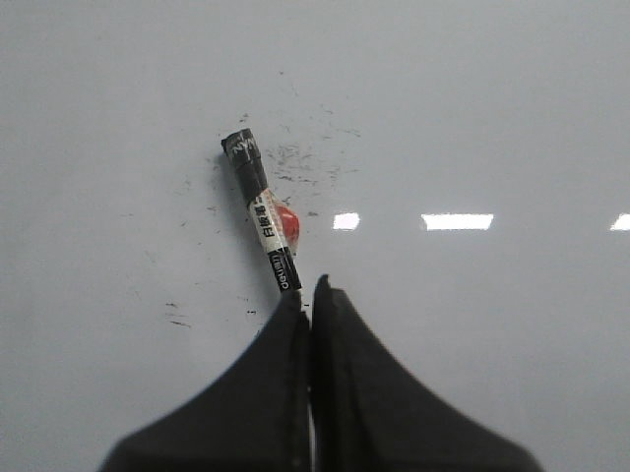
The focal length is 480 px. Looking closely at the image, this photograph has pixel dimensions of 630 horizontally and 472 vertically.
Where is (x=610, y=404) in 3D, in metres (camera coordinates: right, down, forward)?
(0.198, 0.128, 0.326)

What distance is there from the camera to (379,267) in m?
0.329

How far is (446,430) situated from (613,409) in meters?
0.336

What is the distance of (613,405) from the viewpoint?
326mm

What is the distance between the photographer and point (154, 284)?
321 mm

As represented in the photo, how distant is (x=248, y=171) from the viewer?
301 mm

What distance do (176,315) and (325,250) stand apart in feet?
0.352

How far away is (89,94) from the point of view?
0.332m

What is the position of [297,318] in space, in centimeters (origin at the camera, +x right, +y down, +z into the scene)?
(-0.4, 2.4, 11.1)

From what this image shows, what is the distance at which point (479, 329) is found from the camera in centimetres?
32.8

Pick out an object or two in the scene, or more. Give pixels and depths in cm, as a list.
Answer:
- whiteboard [492,118]: 33.8 cm
- marker [264,215]: 30.2 cm

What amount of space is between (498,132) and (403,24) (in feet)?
0.331

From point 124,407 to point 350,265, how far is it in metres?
0.173

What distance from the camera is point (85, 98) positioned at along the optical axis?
33.1 cm

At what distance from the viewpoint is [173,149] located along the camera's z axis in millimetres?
330
